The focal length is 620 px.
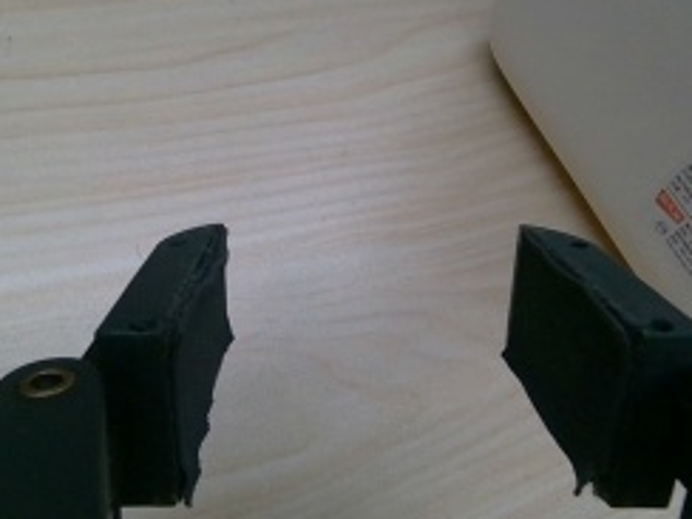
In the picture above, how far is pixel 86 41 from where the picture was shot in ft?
0.68

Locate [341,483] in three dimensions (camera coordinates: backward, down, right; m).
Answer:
(-0.152, 0.055, -0.001)

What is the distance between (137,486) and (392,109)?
0.17 meters

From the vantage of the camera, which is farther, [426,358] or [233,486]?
[426,358]

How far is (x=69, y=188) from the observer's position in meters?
0.18

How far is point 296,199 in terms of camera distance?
0.19m

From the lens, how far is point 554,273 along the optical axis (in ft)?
0.30

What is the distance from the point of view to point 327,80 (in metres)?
0.22

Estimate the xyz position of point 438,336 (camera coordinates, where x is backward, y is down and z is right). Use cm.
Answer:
(-17.7, 2.2, 2.6)

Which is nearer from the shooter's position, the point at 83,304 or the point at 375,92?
the point at 83,304

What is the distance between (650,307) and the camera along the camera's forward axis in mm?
79

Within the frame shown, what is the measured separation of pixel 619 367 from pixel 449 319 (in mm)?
104

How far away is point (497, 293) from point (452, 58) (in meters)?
0.10

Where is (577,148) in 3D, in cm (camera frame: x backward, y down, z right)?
(-19.5, -3.5, 7.2)

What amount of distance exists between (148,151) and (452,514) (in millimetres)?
135

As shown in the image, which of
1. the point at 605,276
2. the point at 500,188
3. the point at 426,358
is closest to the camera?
the point at 605,276

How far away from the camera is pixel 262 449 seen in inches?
5.99

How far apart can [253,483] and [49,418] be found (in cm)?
9.3

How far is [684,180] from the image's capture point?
0.525ft

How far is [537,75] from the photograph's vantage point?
0.20m

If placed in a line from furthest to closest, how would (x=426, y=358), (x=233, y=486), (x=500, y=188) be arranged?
(x=500, y=188) → (x=426, y=358) → (x=233, y=486)

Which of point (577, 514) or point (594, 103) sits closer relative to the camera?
point (577, 514)

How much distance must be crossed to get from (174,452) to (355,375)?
0.09 meters
